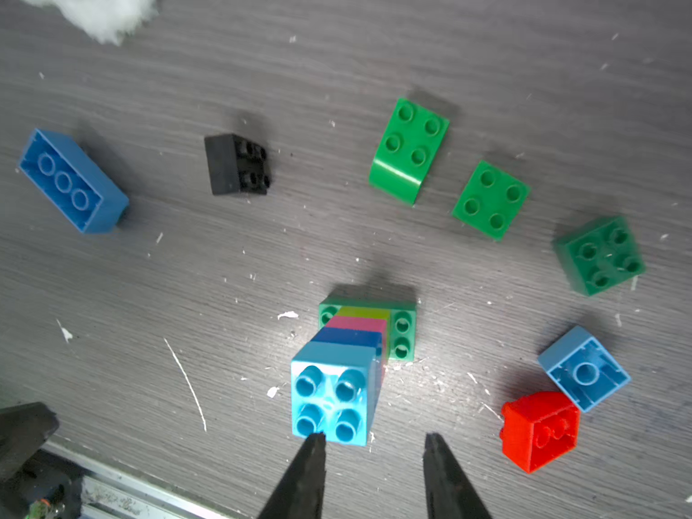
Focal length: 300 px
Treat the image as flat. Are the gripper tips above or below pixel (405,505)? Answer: above
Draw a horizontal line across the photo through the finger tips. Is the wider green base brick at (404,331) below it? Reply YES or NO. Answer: NO
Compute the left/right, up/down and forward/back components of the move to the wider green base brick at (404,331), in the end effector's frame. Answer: right by 0.5in / down by 1.0in / forward by 3.6in
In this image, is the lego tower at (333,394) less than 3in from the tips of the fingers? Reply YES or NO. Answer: YES
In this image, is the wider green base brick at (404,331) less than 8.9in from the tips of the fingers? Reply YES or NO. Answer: YES
